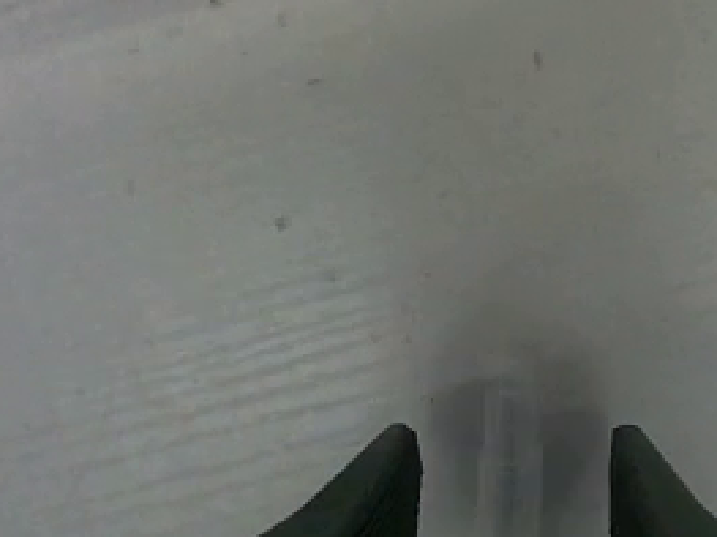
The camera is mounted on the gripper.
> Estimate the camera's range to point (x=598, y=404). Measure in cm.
15.2 centimetres
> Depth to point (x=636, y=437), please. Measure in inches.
5.3 inches
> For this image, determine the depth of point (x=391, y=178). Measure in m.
0.150 metres
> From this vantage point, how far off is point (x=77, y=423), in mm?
170 millimetres
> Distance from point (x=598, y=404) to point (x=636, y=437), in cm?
1.7 centimetres
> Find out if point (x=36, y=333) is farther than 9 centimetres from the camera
Yes
